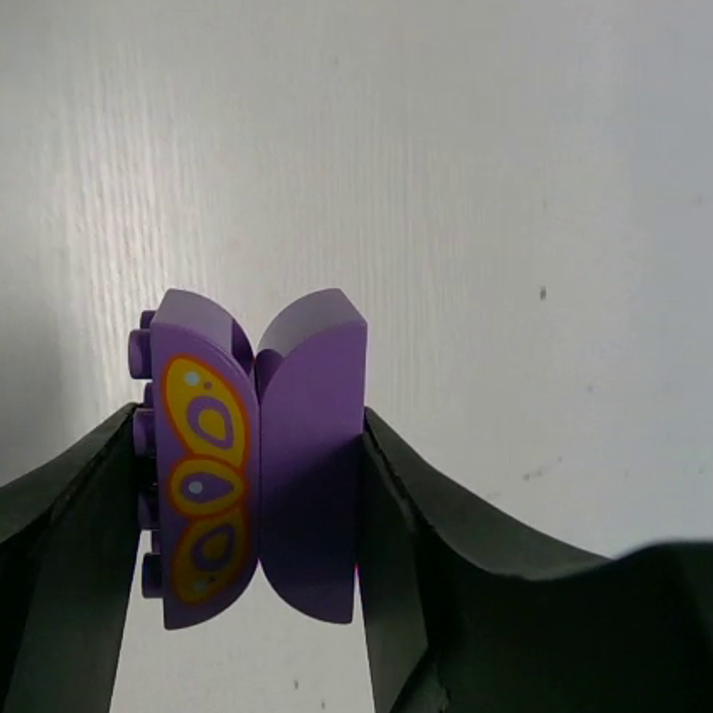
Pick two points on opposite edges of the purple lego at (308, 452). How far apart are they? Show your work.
Real size ≈ 6.5 cm
Endpoints: (304, 613), (313, 293)
Size in pixels = sqrt((313 - 304)^2 + (613 - 293)^2) = 320 px
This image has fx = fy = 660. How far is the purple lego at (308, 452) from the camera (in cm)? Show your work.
Distance = focal length * real size / size in pixels = 660 * 6.5 / 320 = 13.4 cm
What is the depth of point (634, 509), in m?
0.44
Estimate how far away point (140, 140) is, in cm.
30.0
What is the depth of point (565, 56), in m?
0.40
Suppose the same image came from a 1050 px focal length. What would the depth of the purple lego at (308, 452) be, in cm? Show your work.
Distance = focal length * real size / size in pixels = 1050 * 6.5 / 320 = 21.3 cm
